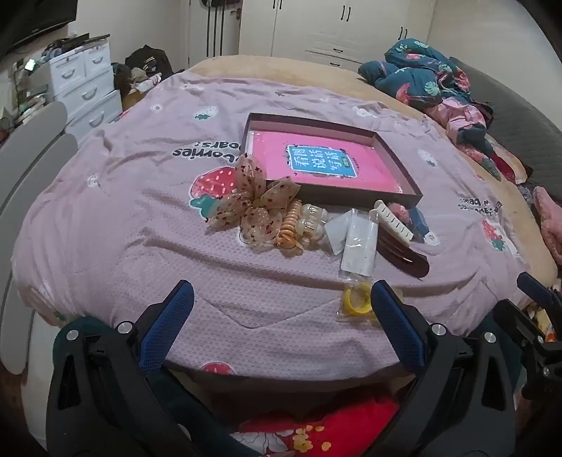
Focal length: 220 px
Is it pixel 325,195 or pixel 268,60 that's farther from the camera? Answer in JSON. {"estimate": "pixel 268,60"}
the depth at pixel 267,147? Use centimetres. Answer in JSON. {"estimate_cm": 39.1}
Is pixel 443,96 less than 190 cm out from the lens? Answer in JSON. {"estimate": true}
